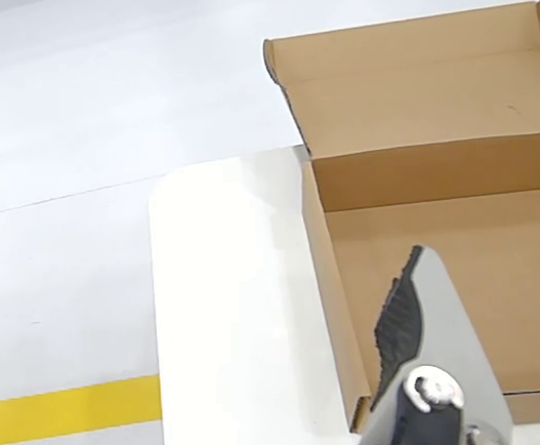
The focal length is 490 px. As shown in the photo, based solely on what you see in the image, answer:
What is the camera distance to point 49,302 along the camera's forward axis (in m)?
1.191

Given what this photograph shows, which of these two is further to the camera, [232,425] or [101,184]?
[101,184]

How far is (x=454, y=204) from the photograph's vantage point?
1.598 feet

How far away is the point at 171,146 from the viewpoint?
1.559m

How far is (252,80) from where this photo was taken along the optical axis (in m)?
1.756

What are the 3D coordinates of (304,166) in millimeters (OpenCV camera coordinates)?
(28, -47, 435)

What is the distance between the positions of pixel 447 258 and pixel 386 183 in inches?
3.17

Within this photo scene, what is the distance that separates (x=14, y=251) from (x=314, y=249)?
1.151 metres

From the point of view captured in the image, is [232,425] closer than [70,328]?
Yes

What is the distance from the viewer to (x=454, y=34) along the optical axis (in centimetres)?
61.0

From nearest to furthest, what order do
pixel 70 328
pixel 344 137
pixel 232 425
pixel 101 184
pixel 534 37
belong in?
pixel 232 425 < pixel 344 137 < pixel 534 37 < pixel 70 328 < pixel 101 184

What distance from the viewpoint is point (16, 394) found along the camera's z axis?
1.042m

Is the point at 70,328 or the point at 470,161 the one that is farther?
the point at 70,328

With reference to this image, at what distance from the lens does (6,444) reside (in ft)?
3.206

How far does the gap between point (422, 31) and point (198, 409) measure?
19.30 inches

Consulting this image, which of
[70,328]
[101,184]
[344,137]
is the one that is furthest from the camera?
[101,184]

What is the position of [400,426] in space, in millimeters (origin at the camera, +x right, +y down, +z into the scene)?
(22, 35, 90)

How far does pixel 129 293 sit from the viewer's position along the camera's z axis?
121.1 cm

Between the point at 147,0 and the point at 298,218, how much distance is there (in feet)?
6.880

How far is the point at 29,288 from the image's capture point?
1.220m

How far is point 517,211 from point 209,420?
32.5 cm

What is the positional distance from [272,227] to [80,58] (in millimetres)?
1794

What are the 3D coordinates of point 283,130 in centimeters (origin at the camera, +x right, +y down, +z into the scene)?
(3.9, -28.4, 157.4)
